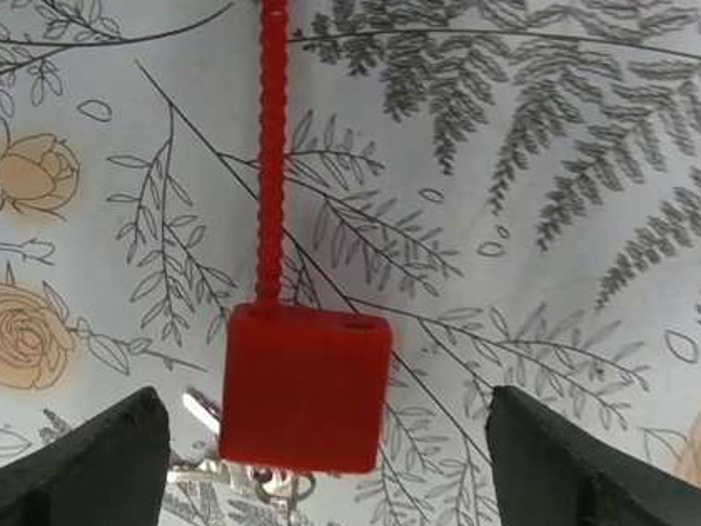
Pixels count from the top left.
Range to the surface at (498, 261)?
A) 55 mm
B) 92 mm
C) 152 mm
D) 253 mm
C) 152 mm

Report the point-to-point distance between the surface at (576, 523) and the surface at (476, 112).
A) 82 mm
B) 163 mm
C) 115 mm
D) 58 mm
A) 82 mm

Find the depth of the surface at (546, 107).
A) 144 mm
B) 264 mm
A) 144 mm

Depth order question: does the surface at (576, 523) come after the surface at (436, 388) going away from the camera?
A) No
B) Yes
A) No

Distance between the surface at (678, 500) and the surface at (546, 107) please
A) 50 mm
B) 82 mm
B) 82 mm

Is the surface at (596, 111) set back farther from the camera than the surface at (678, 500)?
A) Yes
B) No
A) Yes

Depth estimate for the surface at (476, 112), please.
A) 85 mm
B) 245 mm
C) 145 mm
C) 145 mm

